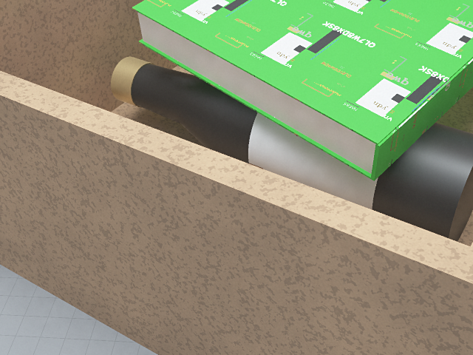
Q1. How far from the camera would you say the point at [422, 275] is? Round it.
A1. 18 cm

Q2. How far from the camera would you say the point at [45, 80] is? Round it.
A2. 40 cm

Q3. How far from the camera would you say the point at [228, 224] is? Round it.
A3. 22 cm

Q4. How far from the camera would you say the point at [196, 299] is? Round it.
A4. 25 cm

